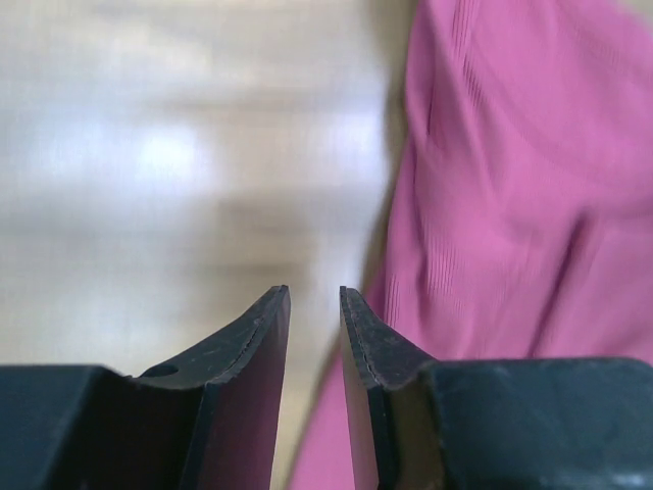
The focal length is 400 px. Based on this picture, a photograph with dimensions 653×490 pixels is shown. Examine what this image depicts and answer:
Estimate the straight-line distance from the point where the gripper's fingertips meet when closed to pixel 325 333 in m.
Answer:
0.043

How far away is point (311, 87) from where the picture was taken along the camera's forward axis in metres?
0.159

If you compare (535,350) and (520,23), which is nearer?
(520,23)

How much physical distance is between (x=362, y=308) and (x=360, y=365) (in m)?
0.040

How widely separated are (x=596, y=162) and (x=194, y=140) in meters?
0.186

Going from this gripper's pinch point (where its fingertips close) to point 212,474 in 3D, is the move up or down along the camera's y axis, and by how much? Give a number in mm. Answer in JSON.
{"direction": "down", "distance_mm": 20}

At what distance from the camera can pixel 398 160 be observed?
6.81 inches

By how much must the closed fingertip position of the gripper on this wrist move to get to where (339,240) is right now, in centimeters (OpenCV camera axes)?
(1.0, -2.1, 2.7)

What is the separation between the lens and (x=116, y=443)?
38mm

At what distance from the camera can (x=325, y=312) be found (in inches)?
7.23

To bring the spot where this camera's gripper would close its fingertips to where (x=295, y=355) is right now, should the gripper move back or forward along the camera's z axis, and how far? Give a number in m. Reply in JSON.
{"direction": "forward", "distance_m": 0.036}

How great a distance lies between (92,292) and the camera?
0.161m

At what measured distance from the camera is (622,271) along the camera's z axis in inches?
8.29

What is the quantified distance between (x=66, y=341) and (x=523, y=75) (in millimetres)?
227

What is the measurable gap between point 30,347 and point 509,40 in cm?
23.9

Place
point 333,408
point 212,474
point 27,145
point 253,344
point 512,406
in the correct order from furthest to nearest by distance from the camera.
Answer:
point 333,408
point 27,145
point 253,344
point 212,474
point 512,406

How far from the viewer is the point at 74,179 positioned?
5.92 inches

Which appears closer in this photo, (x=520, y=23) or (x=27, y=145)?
(x=27, y=145)

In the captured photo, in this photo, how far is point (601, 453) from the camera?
3.0 centimetres

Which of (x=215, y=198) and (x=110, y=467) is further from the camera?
(x=215, y=198)

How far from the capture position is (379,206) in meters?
0.176

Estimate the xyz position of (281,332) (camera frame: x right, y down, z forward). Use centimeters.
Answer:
(-1.6, 2.7, 13.3)

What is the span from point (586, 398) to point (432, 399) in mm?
12

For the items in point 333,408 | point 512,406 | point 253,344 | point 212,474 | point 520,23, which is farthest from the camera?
point 333,408

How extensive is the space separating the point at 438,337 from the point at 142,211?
0.146 meters

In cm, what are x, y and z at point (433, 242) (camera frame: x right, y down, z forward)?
(4.8, -0.4, 18.5)

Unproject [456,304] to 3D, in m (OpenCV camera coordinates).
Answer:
(0.062, 0.026, 0.196)
